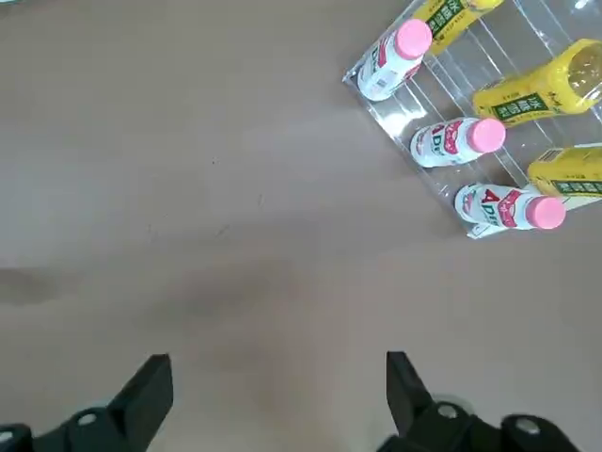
Along the gripper's pointing direction, the bottle seen at (393, 60) lies ahead of the fingertips by 302 mm.
The arm brings its fingertips to the pink cap seen at (412, 37) by translating the gripper 129 mm right, 235 mm up and 272 mm forward.
To reach the bottle seen at (393, 60), the hand has to go right.
